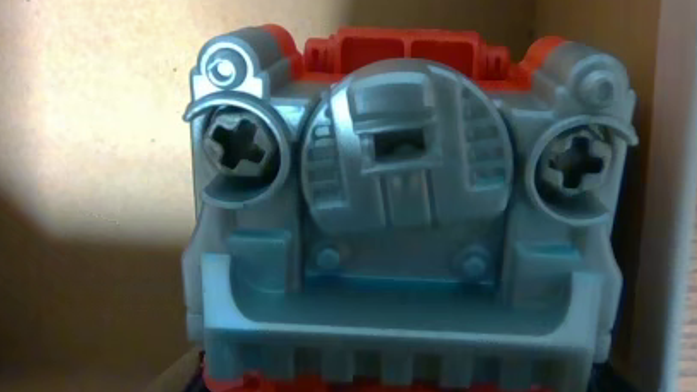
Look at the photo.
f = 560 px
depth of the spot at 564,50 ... 7 cm.
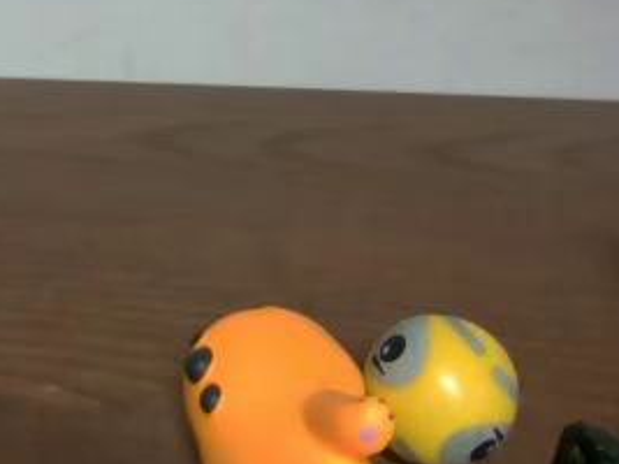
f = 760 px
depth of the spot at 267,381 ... 26 cm.
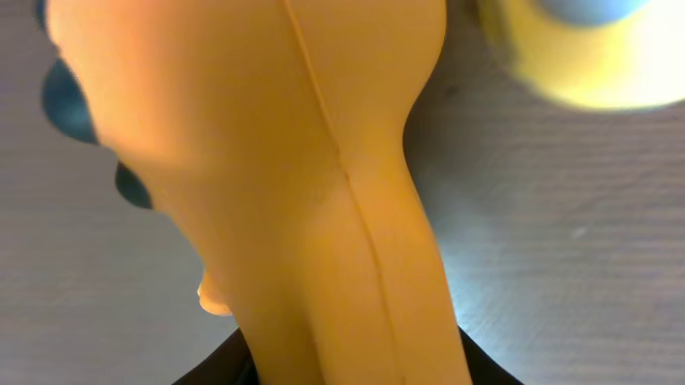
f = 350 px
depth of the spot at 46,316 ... 13 cm.
